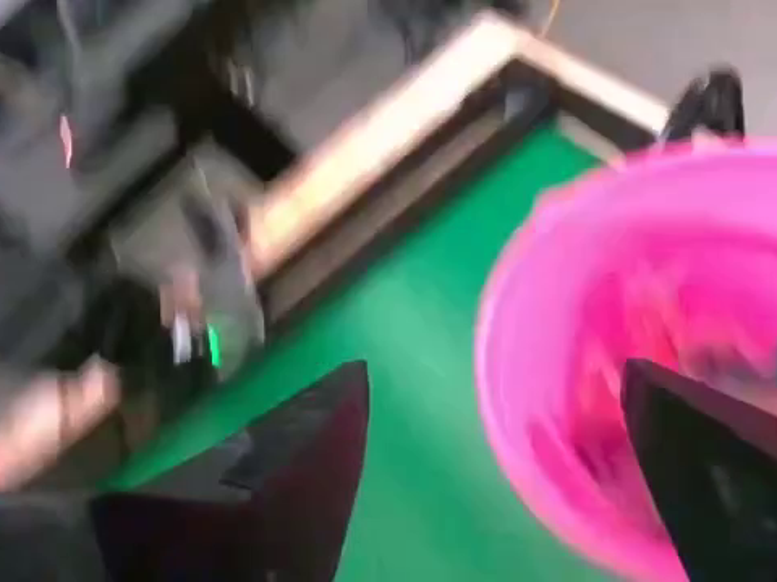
What is the distance that the fingertips are from the pink bucket near x=737, y=324, in centimeters?
17.1 cm
